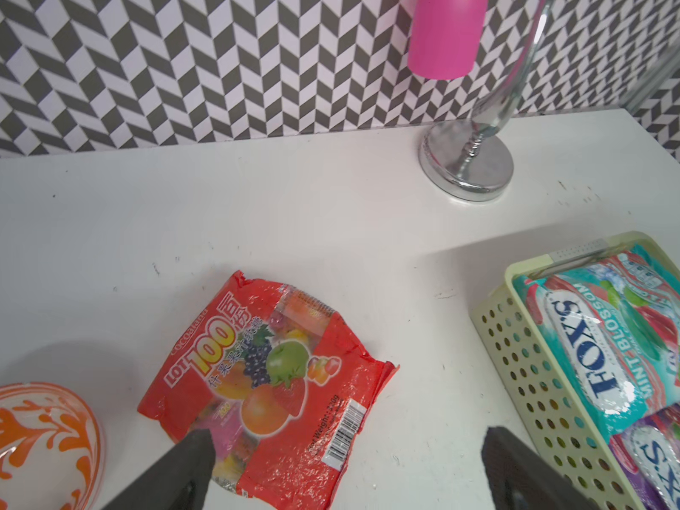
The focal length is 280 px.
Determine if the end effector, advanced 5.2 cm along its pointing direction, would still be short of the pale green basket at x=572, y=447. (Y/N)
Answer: Y
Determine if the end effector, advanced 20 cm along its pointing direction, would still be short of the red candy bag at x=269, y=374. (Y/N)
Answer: N
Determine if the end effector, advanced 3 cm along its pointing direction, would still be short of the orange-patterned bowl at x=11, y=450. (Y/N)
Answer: Y
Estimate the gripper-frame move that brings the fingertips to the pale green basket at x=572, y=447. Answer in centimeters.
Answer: The gripper should go 20.2 cm to the right, 14.4 cm down and 9.0 cm forward.
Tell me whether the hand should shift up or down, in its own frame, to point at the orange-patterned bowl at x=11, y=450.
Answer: It's down.
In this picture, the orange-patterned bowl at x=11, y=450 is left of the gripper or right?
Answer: Looks like left.
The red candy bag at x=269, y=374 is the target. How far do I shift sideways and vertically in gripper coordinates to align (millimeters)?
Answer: To line the gripper up with the red candy bag at x=269, y=374 in its own frame, it should move 54 mm to the left and 93 mm down.
